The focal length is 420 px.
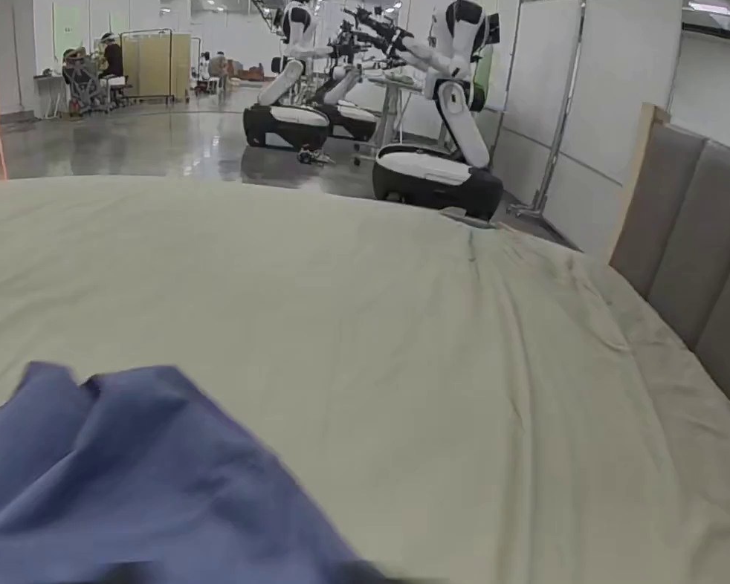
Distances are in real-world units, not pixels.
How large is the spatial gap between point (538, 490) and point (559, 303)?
370 millimetres

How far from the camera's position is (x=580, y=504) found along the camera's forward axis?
0.875 ft

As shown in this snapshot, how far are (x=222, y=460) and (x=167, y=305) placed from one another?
203mm

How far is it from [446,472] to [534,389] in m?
0.157

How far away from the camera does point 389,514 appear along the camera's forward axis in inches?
8.85

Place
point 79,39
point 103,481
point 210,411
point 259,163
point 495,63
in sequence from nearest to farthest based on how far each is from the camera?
point 103,481 < point 210,411 < point 259,163 < point 495,63 < point 79,39

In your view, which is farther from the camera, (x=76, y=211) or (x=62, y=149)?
(x=62, y=149)

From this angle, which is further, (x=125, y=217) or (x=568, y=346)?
(x=125, y=217)

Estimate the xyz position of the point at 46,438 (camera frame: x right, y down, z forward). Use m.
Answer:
(-0.179, 0.078, 0.181)

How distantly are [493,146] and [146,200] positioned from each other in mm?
3937

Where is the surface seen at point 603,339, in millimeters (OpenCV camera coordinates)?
(321, 44, 521)

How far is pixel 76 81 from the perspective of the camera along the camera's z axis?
16.440ft

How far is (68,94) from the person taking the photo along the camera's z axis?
5.174 meters

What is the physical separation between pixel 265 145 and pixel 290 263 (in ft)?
10.973

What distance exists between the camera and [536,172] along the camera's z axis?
3.228m

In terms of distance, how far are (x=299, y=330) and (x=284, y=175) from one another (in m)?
2.671

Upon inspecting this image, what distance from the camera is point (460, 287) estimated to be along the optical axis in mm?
540

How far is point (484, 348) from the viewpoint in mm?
419

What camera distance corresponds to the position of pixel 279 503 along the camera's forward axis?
7.77 inches

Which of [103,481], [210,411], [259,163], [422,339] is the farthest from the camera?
[259,163]

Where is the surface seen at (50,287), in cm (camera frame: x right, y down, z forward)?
(-31.4, -2.0, 35.1)

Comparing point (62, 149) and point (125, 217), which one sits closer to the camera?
point (125, 217)

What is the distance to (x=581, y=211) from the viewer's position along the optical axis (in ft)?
8.714
